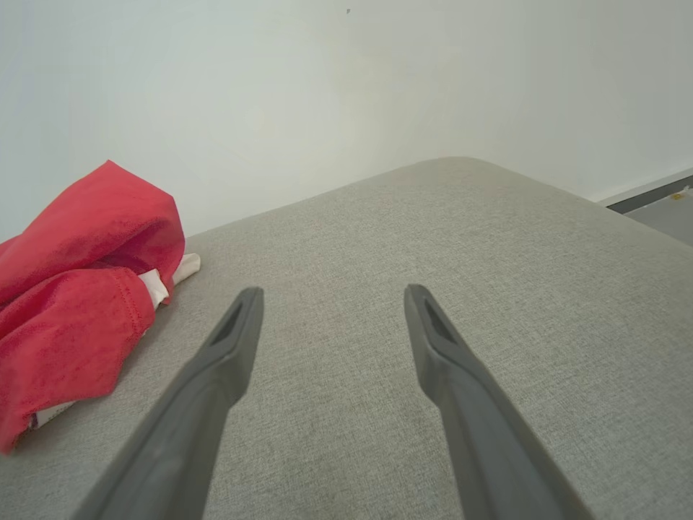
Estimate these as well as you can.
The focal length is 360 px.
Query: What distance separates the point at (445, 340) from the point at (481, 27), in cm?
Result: The vector from the point at (445, 340) to the point at (481, 27) has a length of 66.7 centimeters.
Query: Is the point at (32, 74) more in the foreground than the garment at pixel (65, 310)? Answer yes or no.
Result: no
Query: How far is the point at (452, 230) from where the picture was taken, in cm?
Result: The distance from the camera to the point at (452, 230) is 31.5 centimeters.
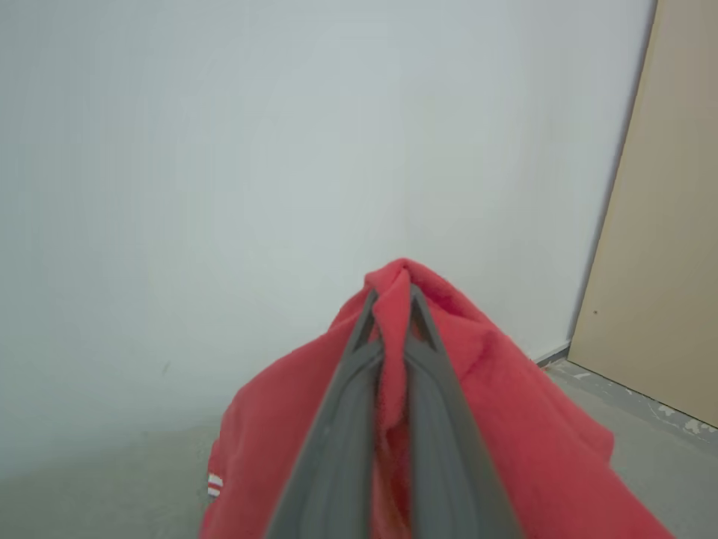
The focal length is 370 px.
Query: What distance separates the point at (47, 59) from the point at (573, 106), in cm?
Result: The vector from the point at (47, 59) to the point at (573, 106) has a length of 97.7 centimeters.
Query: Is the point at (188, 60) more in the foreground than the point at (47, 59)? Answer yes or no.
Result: no
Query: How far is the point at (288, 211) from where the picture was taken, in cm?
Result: The distance from the camera to the point at (288, 211) is 53.7 centimeters.
